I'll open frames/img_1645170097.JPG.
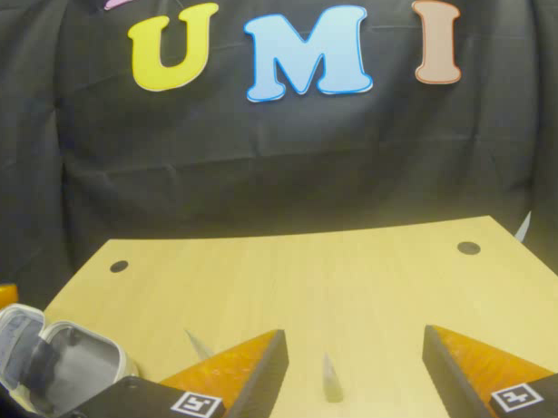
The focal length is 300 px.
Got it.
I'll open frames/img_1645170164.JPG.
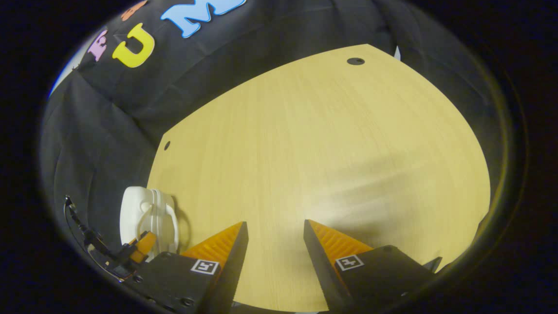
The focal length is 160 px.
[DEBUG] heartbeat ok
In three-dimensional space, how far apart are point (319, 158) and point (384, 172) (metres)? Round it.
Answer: approximately 0.12 metres
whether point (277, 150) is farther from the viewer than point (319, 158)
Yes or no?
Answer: yes
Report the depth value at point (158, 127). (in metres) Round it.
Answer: approximately 0.87 metres
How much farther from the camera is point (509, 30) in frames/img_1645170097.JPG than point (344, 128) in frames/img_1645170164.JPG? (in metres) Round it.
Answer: 0.27 metres
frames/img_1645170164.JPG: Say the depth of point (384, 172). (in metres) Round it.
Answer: approximately 0.20 metres
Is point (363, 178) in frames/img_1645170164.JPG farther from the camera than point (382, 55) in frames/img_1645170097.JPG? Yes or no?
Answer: no
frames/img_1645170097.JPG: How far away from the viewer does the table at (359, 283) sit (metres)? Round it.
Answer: approximately 0.49 metres
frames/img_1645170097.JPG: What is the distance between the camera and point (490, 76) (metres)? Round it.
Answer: approximately 0.62 metres
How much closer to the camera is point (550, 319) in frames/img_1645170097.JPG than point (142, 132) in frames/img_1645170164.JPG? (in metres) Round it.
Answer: 0.55 metres
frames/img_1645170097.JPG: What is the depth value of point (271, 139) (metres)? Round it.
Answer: approximately 0.79 metres
